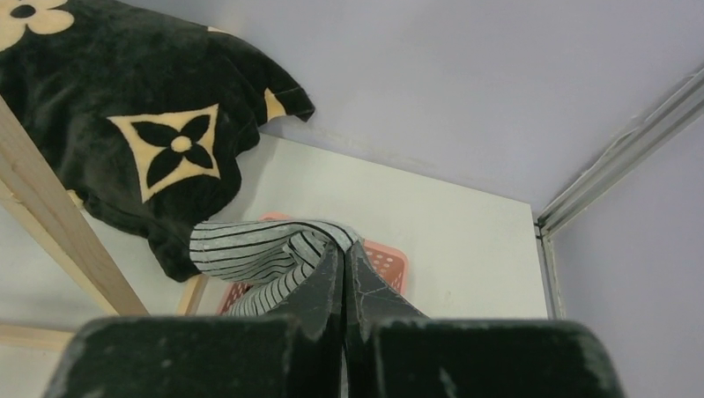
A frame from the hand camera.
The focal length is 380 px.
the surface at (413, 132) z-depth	0.676 metres.
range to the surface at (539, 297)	0.624 metres.
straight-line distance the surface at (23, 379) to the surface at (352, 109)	0.569 metres.
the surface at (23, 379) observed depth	0.416 metres.
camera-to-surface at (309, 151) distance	0.705 metres.
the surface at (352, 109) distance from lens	0.663 metres.
